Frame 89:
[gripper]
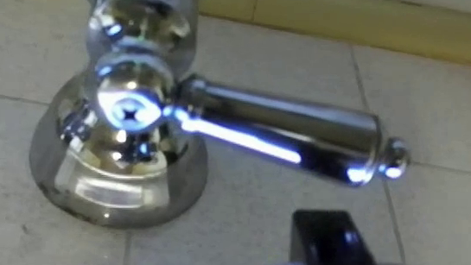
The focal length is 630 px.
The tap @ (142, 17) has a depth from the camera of 16 cm.
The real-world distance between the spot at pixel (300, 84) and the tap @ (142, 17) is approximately 17 cm.
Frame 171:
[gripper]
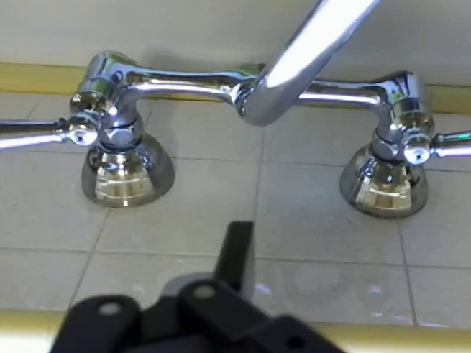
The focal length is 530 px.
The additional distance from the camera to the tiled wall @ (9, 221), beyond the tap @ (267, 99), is 9 cm.
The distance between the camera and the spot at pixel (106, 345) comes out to 10 cm.
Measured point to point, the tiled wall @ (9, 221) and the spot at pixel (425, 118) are 30 cm apart.
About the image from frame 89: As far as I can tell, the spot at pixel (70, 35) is 31 cm from the camera.
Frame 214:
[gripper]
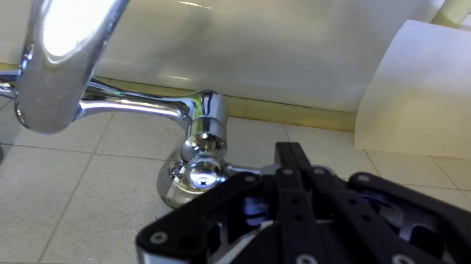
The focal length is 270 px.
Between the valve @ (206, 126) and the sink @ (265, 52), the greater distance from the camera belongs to the sink.
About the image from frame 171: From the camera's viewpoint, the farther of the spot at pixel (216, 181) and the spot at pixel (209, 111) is the spot at pixel (209, 111).
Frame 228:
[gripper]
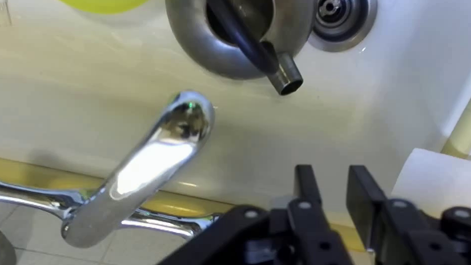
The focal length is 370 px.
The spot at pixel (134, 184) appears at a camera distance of 22 cm.
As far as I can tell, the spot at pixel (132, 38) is 54 cm from the camera.
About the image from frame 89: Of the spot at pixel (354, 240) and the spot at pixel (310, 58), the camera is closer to the spot at pixel (354, 240).
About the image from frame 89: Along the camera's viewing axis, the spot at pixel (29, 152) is 25 cm out.
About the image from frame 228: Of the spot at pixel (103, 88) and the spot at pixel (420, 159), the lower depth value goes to the spot at pixel (420, 159).
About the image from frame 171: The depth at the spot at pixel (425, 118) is 33 cm.
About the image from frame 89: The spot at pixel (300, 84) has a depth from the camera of 33 cm.
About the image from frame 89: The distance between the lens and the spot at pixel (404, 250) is 26 cm.
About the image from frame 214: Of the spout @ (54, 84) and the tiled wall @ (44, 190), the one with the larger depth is the tiled wall.
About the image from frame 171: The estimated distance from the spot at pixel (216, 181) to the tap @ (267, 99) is 13 cm.
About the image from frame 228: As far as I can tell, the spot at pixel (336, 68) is 56 cm from the camera.
